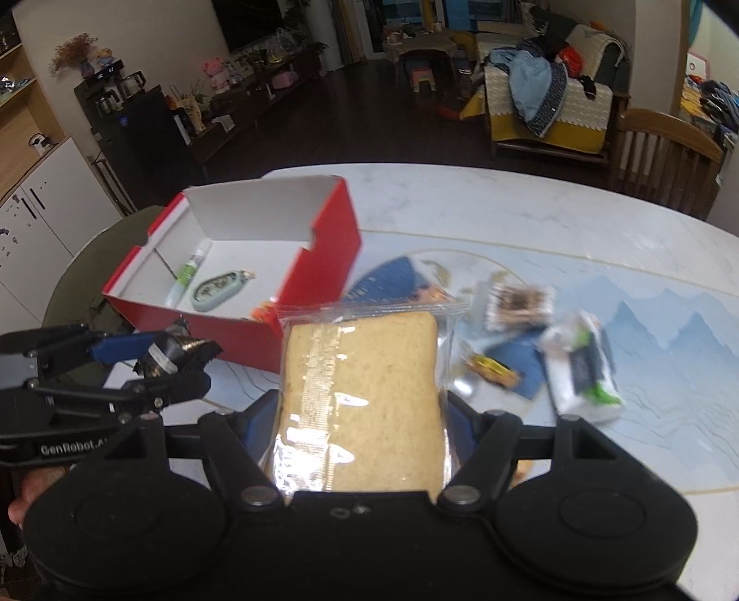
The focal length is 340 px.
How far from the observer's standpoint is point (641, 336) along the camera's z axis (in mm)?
301

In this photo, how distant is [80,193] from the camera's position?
133.1 centimetres

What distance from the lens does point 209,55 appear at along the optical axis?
220.8cm

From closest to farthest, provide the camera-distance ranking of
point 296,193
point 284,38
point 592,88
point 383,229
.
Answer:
point 296,193, point 383,229, point 592,88, point 284,38

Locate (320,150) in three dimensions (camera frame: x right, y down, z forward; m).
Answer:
(-0.294, -1.165, 2.212)

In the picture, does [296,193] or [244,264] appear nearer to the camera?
[296,193]

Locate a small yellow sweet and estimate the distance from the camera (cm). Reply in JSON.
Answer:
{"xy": [490, 368], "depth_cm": 30.6}

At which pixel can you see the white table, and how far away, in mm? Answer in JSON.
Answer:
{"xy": [508, 208], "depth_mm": 455}

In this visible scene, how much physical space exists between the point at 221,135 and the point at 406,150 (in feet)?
4.894

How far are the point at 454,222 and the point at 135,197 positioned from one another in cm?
235.2

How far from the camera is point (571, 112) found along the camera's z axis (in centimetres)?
129.4

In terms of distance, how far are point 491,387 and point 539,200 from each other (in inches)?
12.56

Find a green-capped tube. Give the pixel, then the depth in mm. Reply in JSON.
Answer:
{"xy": [187, 273], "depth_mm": 479}

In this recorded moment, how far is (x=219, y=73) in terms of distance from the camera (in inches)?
92.59

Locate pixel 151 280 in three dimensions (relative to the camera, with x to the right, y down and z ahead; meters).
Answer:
(-0.307, -0.053, 0.432)

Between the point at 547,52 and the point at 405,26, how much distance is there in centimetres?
218.8

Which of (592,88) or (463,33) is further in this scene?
(463,33)

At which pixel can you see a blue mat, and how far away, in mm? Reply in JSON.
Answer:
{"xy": [397, 278], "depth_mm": 415}

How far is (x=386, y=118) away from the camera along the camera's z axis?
93.46 inches

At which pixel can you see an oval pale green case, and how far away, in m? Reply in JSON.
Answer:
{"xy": [217, 289], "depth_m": 0.441}

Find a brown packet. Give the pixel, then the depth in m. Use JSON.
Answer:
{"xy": [520, 305], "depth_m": 0.330}

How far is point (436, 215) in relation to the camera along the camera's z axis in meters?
0.472

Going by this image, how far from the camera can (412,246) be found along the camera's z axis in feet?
1.455
